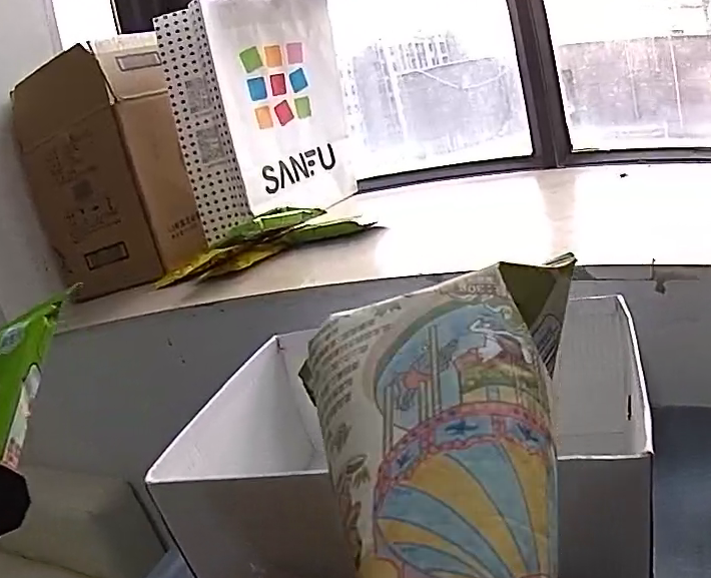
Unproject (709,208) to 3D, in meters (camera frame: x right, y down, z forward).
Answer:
(0.370, -0.108, 0.587)

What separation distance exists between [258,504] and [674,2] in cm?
96.4

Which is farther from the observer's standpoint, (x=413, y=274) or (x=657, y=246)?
(x=413, y=274)

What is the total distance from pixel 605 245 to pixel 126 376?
0.612 m

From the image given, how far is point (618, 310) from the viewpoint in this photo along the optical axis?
1.387 feet

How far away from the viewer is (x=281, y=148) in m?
0.988

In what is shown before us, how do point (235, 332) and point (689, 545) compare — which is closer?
point (689, 545)

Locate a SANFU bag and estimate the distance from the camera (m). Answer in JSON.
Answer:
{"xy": [286, 99], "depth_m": 1.005}

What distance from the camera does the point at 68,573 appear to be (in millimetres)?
938

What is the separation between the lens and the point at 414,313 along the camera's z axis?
0.131 meters

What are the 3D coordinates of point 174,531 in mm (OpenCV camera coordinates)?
(-118, 144, 355)

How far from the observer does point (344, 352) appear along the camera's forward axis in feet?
0.437

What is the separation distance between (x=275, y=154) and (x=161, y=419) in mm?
445

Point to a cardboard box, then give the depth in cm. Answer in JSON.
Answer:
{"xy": [86, 179], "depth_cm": 89.0}

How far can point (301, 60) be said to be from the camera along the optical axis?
1.022m

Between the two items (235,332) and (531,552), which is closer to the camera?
(531,552)

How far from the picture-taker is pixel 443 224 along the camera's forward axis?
0.731m

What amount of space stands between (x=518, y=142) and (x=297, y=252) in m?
0.491

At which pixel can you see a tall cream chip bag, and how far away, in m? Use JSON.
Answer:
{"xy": [457, 480], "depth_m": 0.097}

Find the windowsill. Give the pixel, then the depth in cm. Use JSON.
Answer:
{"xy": [617, 219], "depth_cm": 59.9}

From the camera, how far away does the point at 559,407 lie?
457 mm
